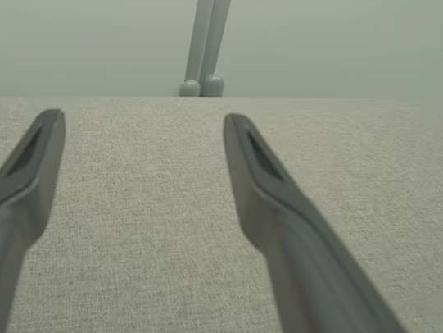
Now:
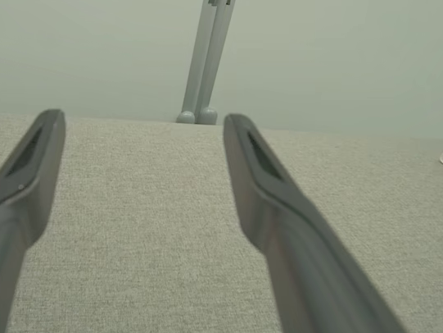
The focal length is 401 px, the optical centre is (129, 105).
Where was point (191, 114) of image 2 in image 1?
[195, 83]
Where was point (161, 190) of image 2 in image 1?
[182, 192]
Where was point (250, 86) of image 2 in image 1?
[261, 48]
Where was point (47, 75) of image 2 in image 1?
[29, 47]
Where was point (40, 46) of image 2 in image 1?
[18, 12]
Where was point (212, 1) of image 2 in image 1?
out of view
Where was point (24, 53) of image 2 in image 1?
[0, 22]
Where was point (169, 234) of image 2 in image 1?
[201, 258]
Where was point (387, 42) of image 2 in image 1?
out of view
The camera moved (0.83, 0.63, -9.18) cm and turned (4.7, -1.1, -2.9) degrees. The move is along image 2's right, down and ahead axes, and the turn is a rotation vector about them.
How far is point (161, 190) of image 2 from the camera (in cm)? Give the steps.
Match in image 1: (182, 192)
Lens distortion: small
With the camera's turn undone = (182, 192) rotated by (-4.7, 1.1, 2.9) degrees = (186, 230)
Parallax in y = 230 - 190 = 40 px
Pixels from centre = 230 - 105 = 125 px
Depth = (focal length × move down - pixels from centre × move ahead) / parallax = (401 × 0.63 - 125 × (-9.18)) / 40 = (252.63 - (-1147.5)) / 40 = 1400.13 / 40 = 35.0 cm
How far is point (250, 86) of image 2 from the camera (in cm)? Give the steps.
Match in image 1: (261, 48)
Lens distortion: small
With the camera's turn undone = (261, 48) rotated by (-4.7, 1.1, 2.9) degrees = (270, 88)
Parallax in x = 270 - 250 = 20 px
Pixels from centre = 270 - 129 = 141 px
Depth = (focal length × move right - pixels from centre × move ahead) / parallax = (401 × 0.83 - 141 × (-9.18)) / 20 = (332.83 - (-1294.38)) / 20 = 1627.21 / 20 = 81.4 cm
